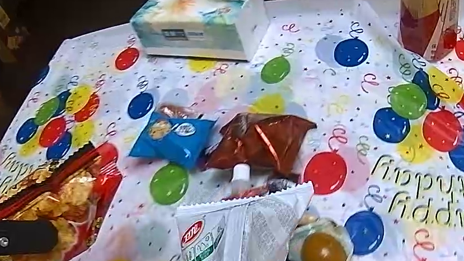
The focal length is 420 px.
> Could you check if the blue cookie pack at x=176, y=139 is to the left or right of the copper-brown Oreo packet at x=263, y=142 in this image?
Left.
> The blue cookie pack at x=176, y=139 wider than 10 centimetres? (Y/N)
N.
